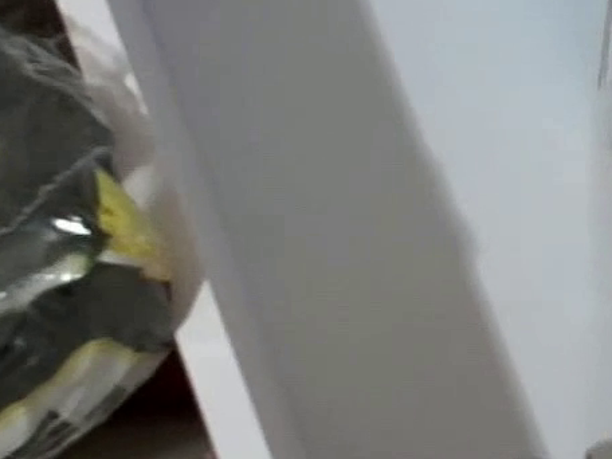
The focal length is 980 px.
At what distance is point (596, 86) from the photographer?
1.925 ft

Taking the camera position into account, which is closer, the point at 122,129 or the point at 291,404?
the point at 122,129

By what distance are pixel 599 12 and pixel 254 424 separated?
0.392 metres

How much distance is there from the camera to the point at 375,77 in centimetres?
60.0

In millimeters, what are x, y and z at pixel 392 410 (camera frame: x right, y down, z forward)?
(48, 100, 545)

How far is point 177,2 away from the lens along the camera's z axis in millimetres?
622

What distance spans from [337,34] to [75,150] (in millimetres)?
318

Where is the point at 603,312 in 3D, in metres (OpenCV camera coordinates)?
(0.171, 0.047, 0.551)

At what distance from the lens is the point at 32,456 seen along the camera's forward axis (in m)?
0.332

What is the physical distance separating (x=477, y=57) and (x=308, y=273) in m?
0.167

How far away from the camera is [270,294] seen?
22.37 inches

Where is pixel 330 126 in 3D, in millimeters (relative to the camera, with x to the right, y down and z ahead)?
(16, -60, 594)

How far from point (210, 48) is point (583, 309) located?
26.7 centimetres

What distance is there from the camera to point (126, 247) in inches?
12.15

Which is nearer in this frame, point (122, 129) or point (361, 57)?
point (122, 129)

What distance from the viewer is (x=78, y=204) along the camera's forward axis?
12.15 inches

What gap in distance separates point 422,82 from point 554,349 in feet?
0.587

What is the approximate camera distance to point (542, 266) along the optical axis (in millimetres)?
561

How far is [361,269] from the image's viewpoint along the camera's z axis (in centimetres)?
56.9

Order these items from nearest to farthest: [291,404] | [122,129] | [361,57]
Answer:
[122,129], [291,404], [361,57]

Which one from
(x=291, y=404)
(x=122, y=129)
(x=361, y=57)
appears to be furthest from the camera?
(x=361, y=57)
